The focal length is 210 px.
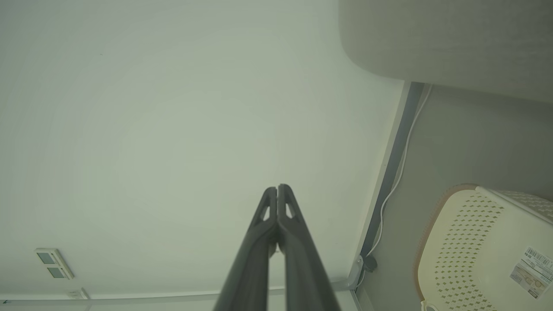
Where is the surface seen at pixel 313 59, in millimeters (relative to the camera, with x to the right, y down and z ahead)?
(110, -310, 588)

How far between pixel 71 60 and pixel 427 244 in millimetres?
967

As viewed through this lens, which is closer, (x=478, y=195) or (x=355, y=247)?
(x=478, y=195)

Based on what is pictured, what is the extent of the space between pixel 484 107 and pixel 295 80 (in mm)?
462

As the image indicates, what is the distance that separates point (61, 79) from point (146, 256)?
2.198 feet

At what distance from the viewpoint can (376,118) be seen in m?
0.69

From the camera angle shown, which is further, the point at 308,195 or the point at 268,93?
the point at 308,195

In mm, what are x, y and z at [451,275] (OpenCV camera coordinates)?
(412, 246, 465)

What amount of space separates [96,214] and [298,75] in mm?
826

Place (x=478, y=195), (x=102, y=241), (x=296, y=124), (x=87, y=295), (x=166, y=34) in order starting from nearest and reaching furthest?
(x=478, y=195)
(x=166, y=34)
(x=296, y=124)
(x=102, y=241)
(x=87, y=295)

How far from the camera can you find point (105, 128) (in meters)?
0.60

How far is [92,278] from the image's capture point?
86.6cm

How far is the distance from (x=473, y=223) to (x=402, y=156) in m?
0.36

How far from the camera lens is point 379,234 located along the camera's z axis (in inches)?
35.31

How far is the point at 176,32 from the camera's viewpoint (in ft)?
1.71

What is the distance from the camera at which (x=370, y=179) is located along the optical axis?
79.8 cm

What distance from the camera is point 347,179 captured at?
788 millimetres

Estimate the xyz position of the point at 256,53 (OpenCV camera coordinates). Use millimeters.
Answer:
(-47, -314, 565)

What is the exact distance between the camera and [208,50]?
0.55 meters

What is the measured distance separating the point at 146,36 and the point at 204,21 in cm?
14.9

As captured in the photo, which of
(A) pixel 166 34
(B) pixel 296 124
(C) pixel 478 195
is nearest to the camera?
(C) pixel 478 195

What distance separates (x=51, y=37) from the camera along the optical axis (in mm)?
484

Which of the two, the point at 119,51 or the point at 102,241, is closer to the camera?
the point at 119,51
